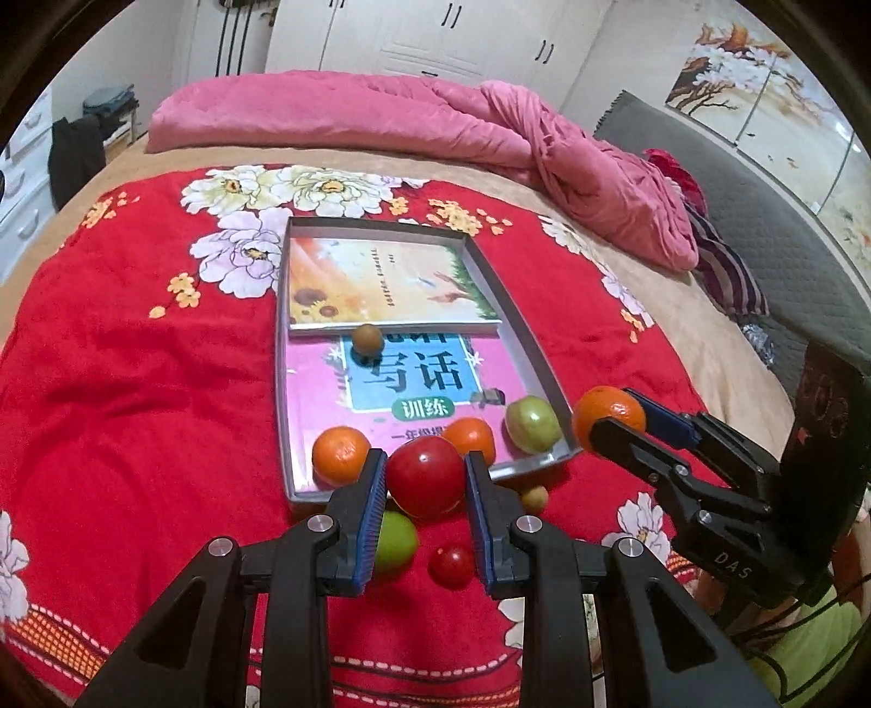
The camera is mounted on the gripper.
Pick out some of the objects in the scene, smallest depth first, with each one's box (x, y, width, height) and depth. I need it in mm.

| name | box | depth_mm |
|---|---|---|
| green fruit | [375, 511, 44, 62] | 176 |
| small red tomato | [428, 545, 47, 45] | 186 |
| small brown fruit | [520, 486, 29, 29] | 231 |
| green fruit | [505, 395, 57, 59] | 240 |
| small brown fruit | [352, 324, 33, 34] | 259 |
| pink book | [286, 334, 241, 164] | 273 |
| gray tray | [275, 217, 305, 286] | 308 |
| pink blanket | [148, 71, 550, 200] | 666 |

